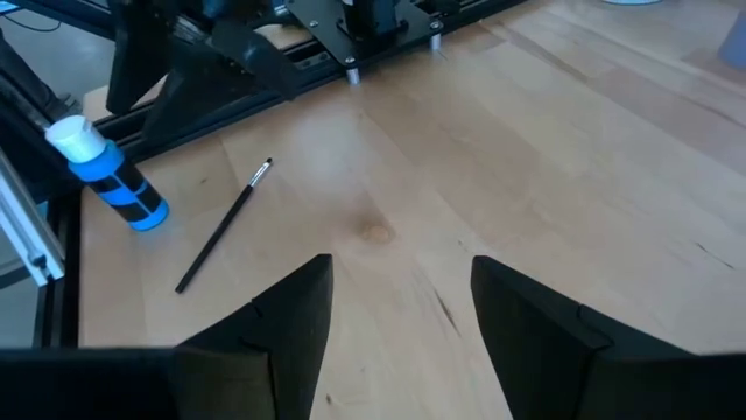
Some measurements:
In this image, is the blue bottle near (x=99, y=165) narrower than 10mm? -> No.
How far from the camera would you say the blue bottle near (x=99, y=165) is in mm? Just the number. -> 268
